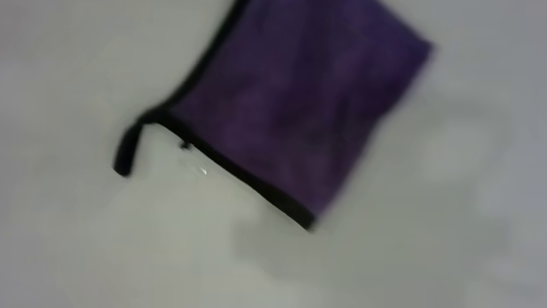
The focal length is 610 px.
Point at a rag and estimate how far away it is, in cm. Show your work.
Pixel: (300, 87)
Edges: (205, 53), (354, 165)
Apparent span = √((354 - 205)² + (165 - 53)²) = 186 px
Actual span ≈ 10.7 cm
Depth = focal length · actual span / apparent span = 610 · 10.7 / 186 = 35.1 cm
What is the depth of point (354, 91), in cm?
34.8
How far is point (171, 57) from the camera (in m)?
0.350
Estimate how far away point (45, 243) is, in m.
0.356
